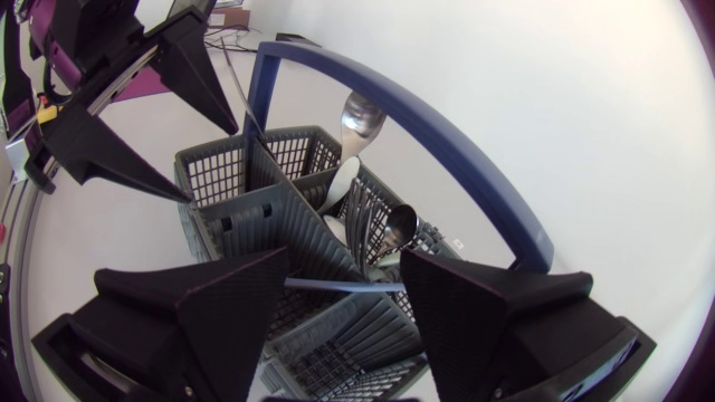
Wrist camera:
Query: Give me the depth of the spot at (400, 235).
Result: ~0.193 m
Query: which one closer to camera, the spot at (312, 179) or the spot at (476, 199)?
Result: the spot at (476, 199)
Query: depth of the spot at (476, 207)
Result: ~0.466 m
